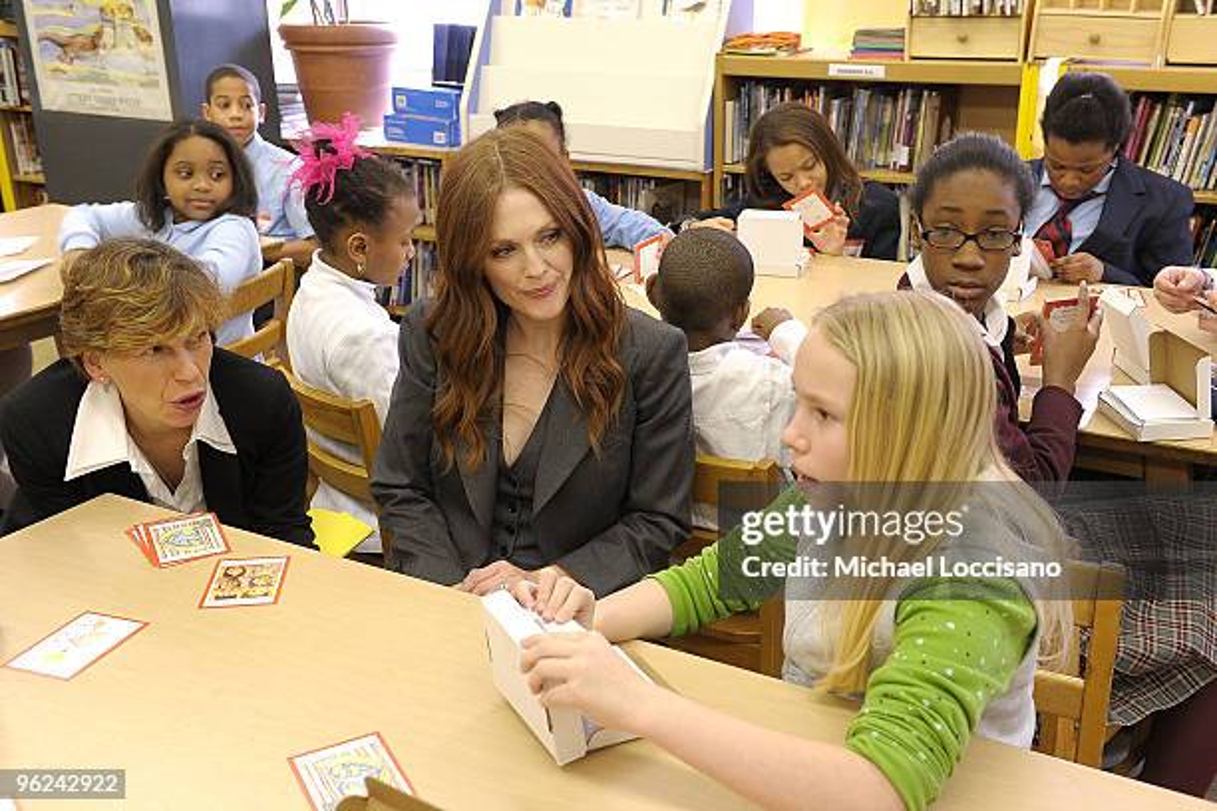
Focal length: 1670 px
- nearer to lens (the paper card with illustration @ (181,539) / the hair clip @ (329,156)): The paper card with illustration.
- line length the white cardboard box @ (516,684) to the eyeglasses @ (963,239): 0.95 metres.
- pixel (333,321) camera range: 2.40 metres.
